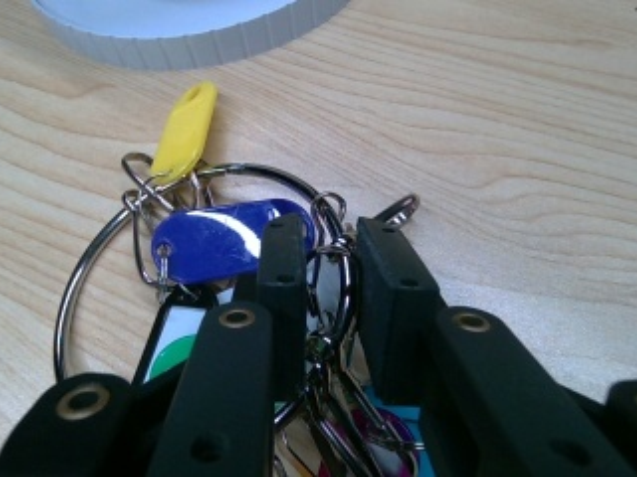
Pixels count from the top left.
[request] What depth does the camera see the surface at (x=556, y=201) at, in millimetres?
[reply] About 135 millimetres from the camera.
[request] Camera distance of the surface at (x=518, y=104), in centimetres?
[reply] Estimated at 15.3 centimetres.
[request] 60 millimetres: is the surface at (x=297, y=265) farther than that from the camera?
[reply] Yes
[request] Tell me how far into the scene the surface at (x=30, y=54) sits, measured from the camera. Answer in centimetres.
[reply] About 17.9 centimetres.
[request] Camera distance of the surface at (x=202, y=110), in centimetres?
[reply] Roughly 14.3 centimetres.
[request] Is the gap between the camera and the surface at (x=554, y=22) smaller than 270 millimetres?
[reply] Yes
